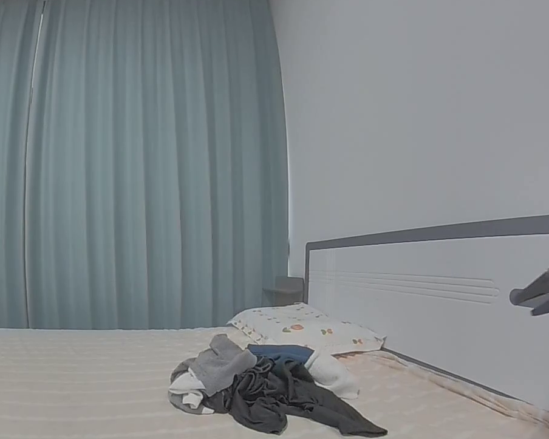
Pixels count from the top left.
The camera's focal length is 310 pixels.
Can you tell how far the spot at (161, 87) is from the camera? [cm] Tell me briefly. The spot at (161, 87) sits 197.6 cm from the camera.
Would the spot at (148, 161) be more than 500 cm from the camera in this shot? No
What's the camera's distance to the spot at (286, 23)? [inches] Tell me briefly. The estimated depth of the spot at (286, 23) from the camera is 85.5 in.
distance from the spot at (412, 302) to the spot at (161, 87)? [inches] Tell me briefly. The real-world distance between the spot at (412, 302) and the spot at (161, 87) is approximately 73.6 in.
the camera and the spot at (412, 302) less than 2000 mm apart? Yes
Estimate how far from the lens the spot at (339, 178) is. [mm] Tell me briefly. From the lens, the spot at (339, 178) is about 1605 mm away.
